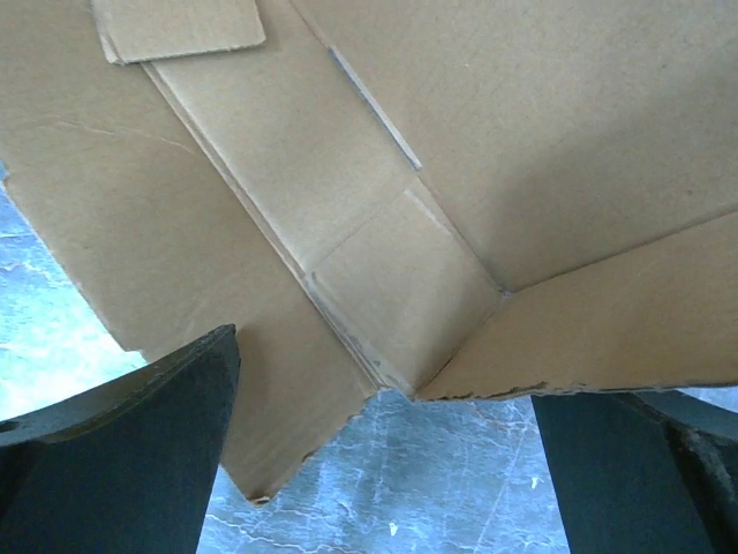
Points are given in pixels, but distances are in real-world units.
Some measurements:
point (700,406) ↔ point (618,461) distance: 17 millimetres
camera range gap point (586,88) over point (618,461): 36 millimetres
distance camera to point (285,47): 184 millimetres
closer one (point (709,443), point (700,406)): point (709,443)
